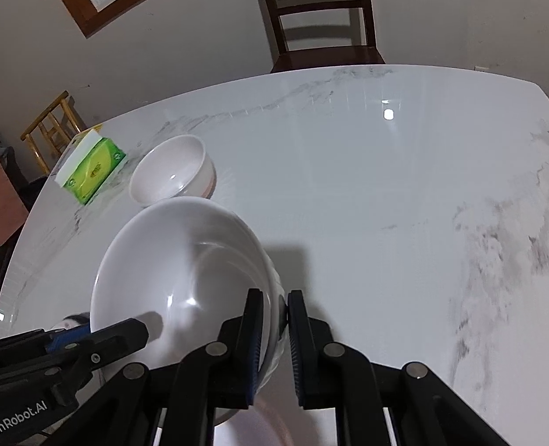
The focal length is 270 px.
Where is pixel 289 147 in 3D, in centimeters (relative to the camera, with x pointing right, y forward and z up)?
(2.1, 35.5, 10.2)

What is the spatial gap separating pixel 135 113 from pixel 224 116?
317 millimetres

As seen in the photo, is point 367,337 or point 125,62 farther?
point 125,62

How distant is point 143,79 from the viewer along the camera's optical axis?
1.046 m

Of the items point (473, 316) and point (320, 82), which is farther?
point (320, 82)

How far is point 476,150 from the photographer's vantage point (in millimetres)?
273

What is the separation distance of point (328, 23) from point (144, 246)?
1.046 metres

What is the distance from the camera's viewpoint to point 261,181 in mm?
336

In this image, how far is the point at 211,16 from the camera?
0.801m

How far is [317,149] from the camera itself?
13.39 inches

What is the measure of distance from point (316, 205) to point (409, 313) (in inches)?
5.96

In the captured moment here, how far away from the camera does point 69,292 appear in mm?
339

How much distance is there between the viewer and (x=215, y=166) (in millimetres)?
376

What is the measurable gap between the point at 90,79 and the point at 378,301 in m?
1.544

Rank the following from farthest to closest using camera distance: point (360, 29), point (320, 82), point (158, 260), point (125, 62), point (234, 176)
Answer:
point (125, 62) > point (360, 29) > point (320, 82) > point (234, 176) > point (158, 260)

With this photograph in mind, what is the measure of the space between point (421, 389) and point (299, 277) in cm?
20.5

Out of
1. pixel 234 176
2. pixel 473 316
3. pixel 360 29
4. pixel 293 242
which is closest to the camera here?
pixel 473 316

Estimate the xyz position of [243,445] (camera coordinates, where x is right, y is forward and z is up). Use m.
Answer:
(-0.028, 0.183, -0.203)

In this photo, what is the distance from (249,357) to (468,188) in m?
0.303

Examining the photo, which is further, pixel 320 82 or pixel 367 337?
pixel 320 82

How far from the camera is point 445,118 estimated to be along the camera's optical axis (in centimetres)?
31.3

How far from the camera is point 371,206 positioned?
0.277m

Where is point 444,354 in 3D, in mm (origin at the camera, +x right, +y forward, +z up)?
(150, 182, -115)
